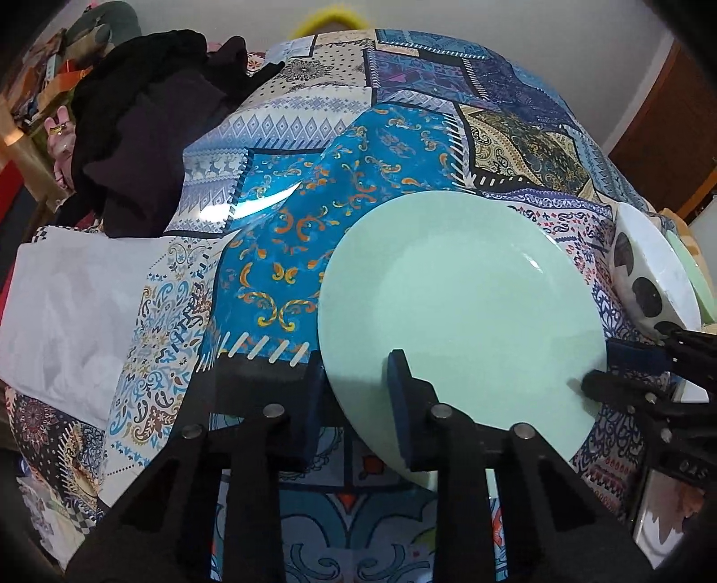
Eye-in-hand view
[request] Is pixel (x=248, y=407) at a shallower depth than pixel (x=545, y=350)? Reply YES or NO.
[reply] YES.
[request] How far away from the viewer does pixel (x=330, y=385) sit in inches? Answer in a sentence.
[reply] Measured from the camera, pixel (x=330, y=385) is 4.4 inches away.
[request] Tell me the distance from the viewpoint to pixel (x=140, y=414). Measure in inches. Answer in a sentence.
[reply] The estimated depth of pixel (x=140, y=414) from the camera is 5.1 inches.
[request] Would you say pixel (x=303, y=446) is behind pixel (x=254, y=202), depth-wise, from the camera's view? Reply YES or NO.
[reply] NO.
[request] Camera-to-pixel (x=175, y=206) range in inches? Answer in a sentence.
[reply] The distance from the camera to pixel (x=175, y=206) is 10.2 inches.
